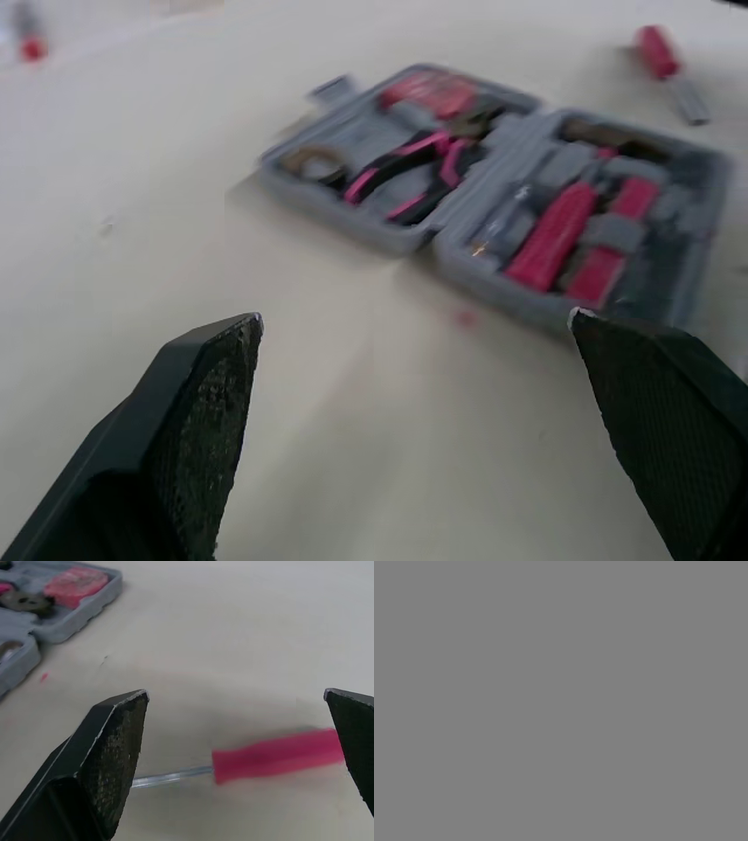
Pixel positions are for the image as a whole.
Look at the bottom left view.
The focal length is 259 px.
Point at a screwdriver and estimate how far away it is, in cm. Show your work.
Position in the image: (277, 755)
Endpoints: (233, 749), (239, 779)
Size in the image = √((239 - 233)² + (779 - 749)²) = 31 px
Actual size ≈ 1.7 cm
Depth = focal length × actual size / size in the image = 259 × 1.7 / 31 = 14.2 cm
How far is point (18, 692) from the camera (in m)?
0.188
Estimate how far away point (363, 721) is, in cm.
7.5
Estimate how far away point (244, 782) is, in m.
0.142
